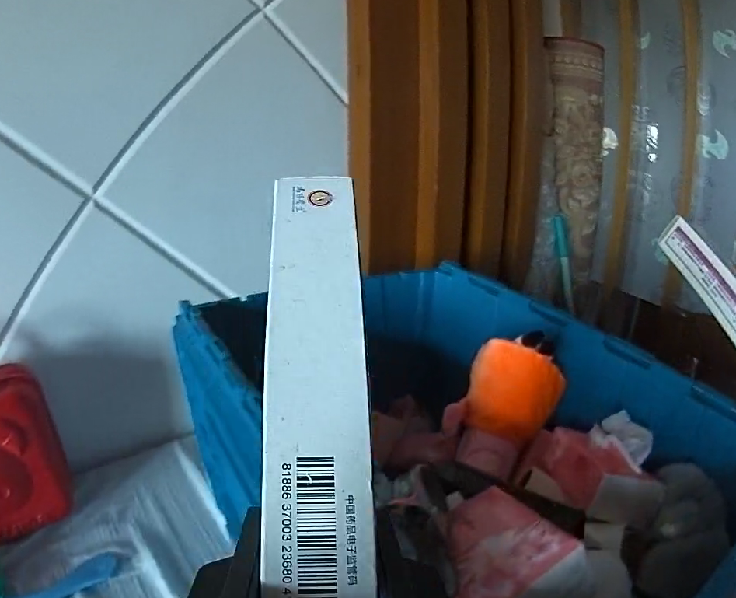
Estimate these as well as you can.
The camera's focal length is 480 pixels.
Query: Check which of the spot at (480,296) and the blue crate at (710,443) is farther from the camera.
(1) the blue crate at (710,443)
(2) the spot at (480,296)
Result: 2
Query: Tell me the distance from the camera to the blue paddle at (56,595).
(1) 40.1cm
(2) 57.4cm
Result: 1
Query: The spot at (120,21) — depth?
(1) 29.9cm
(2) 54.8cm
Result: 2
Query: Which of the two, the spot at (103,291) or the spot at (225,429), is further from the camera?
(1) the spot at (103,291)
(2) the spot at (225,429)
Result: 1
Query: Report the depth value at the spot at (634,182).
(1) 127.4cm
(2) 75.3cm
Result: 1
Query: Tell me the distance from the viewpoint to the spot at (594,189).
(1) 53.6cm
(2) 116.2cm
Result: 2
Query: Please tell me the depth of the spot at (655,154) as seen from the camera.
(1) 68.6cm
(2) 121.2cm
Result: 2
